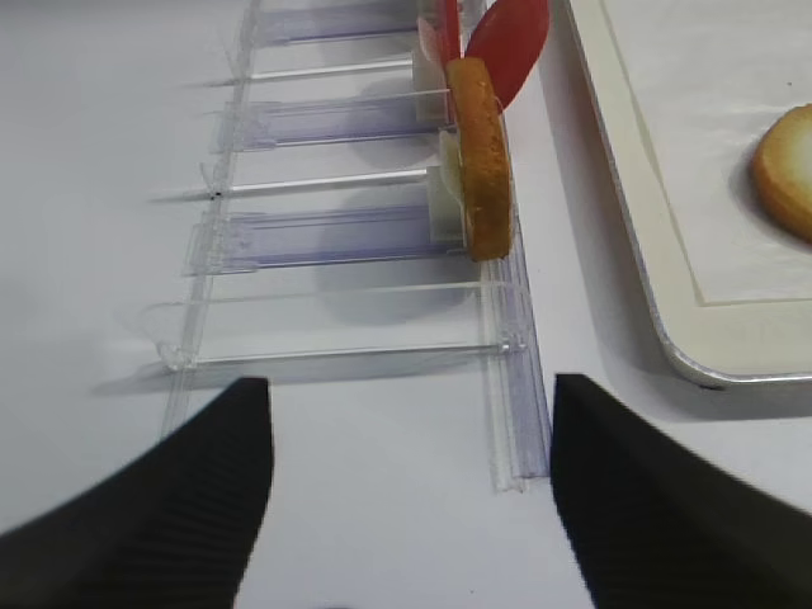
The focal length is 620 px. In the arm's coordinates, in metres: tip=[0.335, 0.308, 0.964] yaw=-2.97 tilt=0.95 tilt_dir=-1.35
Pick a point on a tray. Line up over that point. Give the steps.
Tray: at (745, 343)
Going straight down, the gripper lands at: (434, 569)
Offset right in the image ≈ 0.160 m
Offset up in the image ≈ 0.100 m
Image right, in the arm's axes = (cos(yaw), sin(yaw)) = (cos(-2.97), sin(-2.97)) = (-0.985, -0.171)
Image up, in the arm's axes = (-sin(yaw), cos(yaw)) = (0.171, -0.985)
Move = offset right × image right + offset up × image up = 0.160 × (-0.985, -0.171) + 0.100 × (0.171, -0.985) = (-0.140, -0.126) m
Goal = tip + move = (0.335, 0.308) + (-0.140, -0.126) = (0.195, 0.182) m
Length of the move = √((-0.140)² + (-0.126)²) = 0.188 m
Already lined up (within 0.02 m)? 0.188 ≥ 0.02, so no
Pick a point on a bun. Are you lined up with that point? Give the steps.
Bun: at (486, 165)
Going straight down, the gripper lands at: (434, 569)
Offset right in the image ≈ 0.030 m
Offset up in the image ≈ 0.142 m
Image right, in the arm's axes = (cos(yaw), sin(yaw)) = (cos(-2.97), sin(-2.97)) = (-0.985, -0.171)
Image up, in the arm's axes = (-sin(yaw), cos(yaw)) = (0.171, -0.985)
Move = offset right × image right + offset up × image up = 0.030 × (-0.985, -0.171) + 0.142 × (0.171, -0.985) = (-0.005, -0.145) m
Goal = tip + move = (0.335, 0.308) + (-0.005, -0.145) = (0.330, 0.163) m
Length of the move = √((-0.005)² + (-0.145)²) = 0.145 m
Lined up (within 0.02 m)? 0.145 ≥ 0.02, so no
